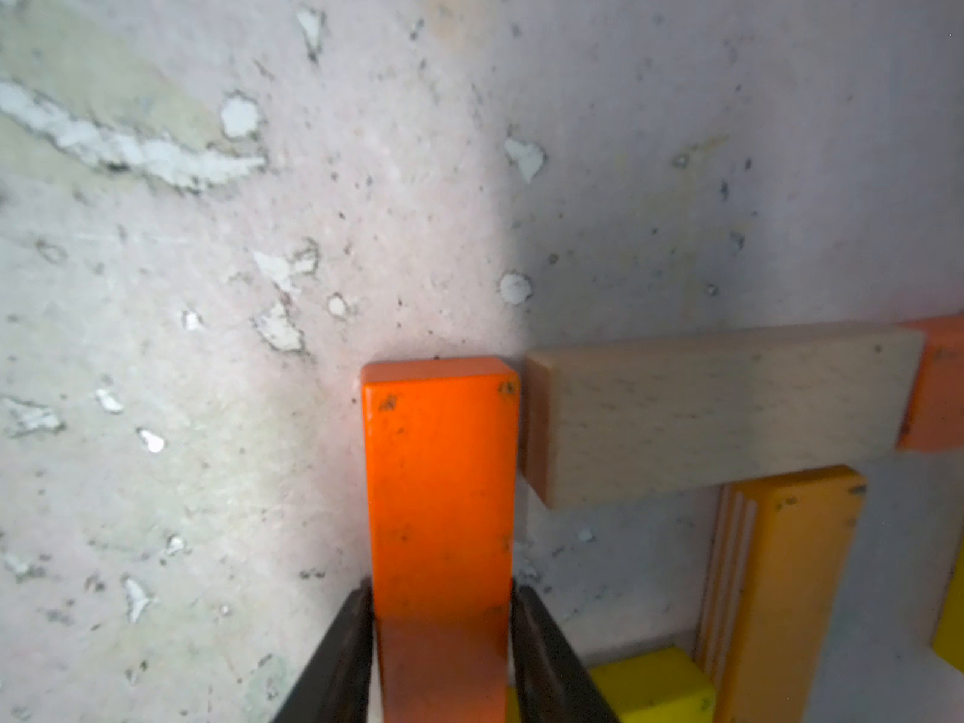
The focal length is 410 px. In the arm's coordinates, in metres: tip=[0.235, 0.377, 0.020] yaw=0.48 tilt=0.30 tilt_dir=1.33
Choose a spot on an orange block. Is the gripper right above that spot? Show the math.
Orange block: at (460, 654)
Where the gripper would land: (434, 607)
Error right in the image ≈ 0.004 m
Error up in the image ≈ -0.003 m
Image right, in the arm's axes = (cos(yaw), sin(yaw)) = (cos(0.48), sin(0.48)) = (0.887, 0.462)
Image up, in the arm's axes = (-sin(yaw), cos(yaw)) = (-0.462, 0.887)
Move = error right × image right + error up × image up = 0.004 × (0.887, 0.462) + (-0.003) × (-0.462, 0.887) = (0.005, -0.001) m
New position = tip + move = (0.235, 0.377) + (0.005, -0.001) = (0.240, 0.376) m
Length of the move = √(0.005² + (-0.001)²) = 0.005 m
Lined up (within 0.02 m)? 0.005 < 0.02, so yes
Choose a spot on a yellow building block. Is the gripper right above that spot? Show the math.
Yellow building block: at (657, 688)
Where the gripper would land: (434, 607)
Error right in the image ≈ 0.062 m
Error up in the image ≈ -0.032 m
Image right, in the arm's axes = (cos(yaw), sin(yaw)) = (cos(0.48), sin(0.48)) = (0.887, 0.462)
Image up, in the arm's axes = (-sin(yaw), cos(yaw)) = (-0.462, 0.887)
Move = error right × image right + error up × image up = 0.062 × (0.887, 0.462) + (-0.032) × (-0.462, 0.887) = (0.070, 0.000) m
New position = tip + move = (0.235, 0.377) + (0.070, 0.000) = (0.305, 0.377) m
Length of the move = √(0.070² + 0.000²) = 0.070 m
Lined up (within 0.02 m)? 0.070 ≥ 0.02, so no
